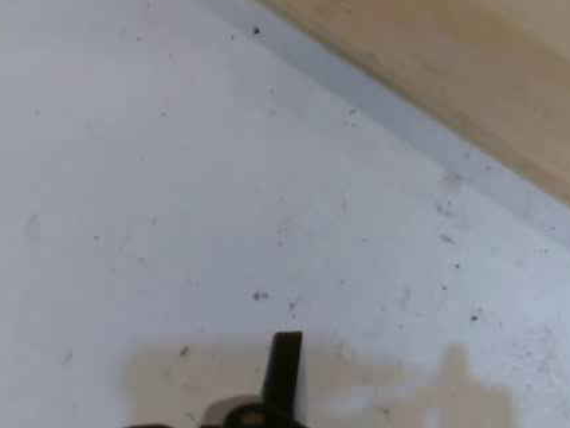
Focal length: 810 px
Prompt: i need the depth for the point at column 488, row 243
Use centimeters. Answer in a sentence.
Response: In this image, the depth of the point at column 488, row 243 is roughly 31.6 cm.

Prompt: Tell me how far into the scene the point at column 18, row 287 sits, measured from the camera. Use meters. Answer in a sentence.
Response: The point at column 18, row 287 appears at a camera distance of 0.340 m.

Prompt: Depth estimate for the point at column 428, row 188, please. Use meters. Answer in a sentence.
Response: Measured from the camera, the point at column 428, row 188 is 0.323 m away.

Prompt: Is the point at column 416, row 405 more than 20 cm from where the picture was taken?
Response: yes

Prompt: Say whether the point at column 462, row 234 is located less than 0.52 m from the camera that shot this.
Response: yes

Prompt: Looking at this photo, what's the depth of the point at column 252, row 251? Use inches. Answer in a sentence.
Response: Along the camera's viewing axis, the point at column 252, row 251 is 12.9 in out.

